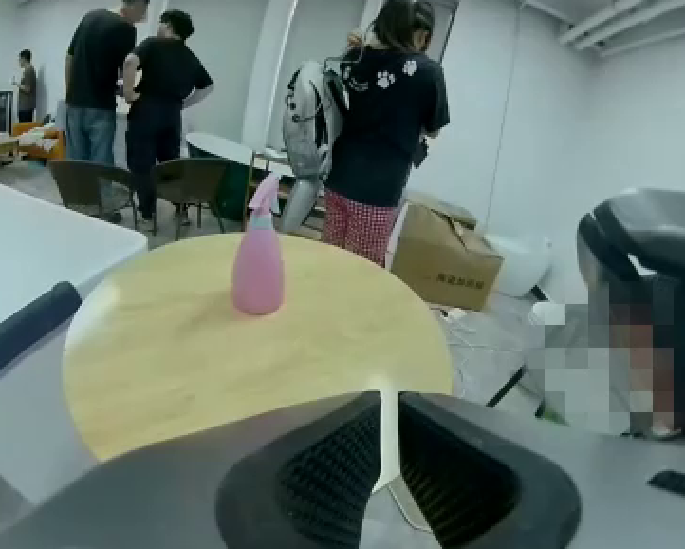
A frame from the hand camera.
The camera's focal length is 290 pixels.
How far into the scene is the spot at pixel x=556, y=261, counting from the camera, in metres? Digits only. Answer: 2.031
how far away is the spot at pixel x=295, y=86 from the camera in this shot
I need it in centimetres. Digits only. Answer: 82.9
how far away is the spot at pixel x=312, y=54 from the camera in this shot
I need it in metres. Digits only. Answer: 2.376
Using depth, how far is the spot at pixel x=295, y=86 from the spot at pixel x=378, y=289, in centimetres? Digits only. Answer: 73.9
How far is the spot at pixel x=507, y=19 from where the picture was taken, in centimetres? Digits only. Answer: 175.9
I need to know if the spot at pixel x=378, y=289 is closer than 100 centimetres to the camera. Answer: Yes.
